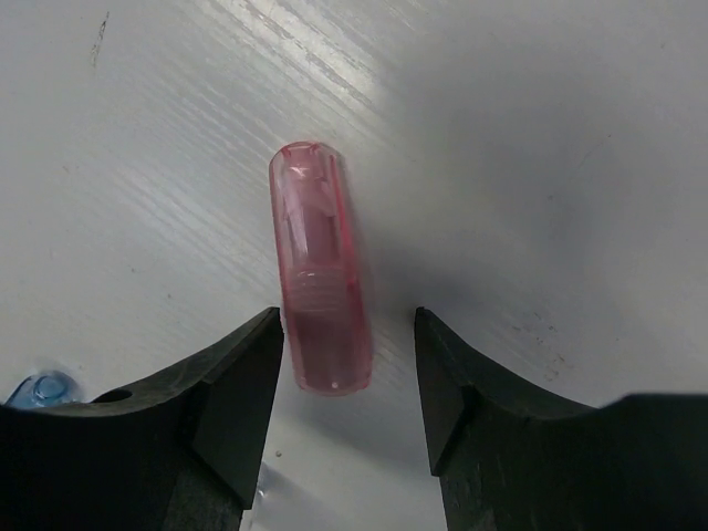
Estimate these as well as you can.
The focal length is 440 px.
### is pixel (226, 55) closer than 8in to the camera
Yes

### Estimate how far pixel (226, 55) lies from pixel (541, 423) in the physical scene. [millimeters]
127mm

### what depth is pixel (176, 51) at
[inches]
5.0in

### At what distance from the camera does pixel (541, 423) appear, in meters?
0.041m

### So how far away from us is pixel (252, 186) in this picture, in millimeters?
139mm

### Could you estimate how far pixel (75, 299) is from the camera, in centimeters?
16.1cm

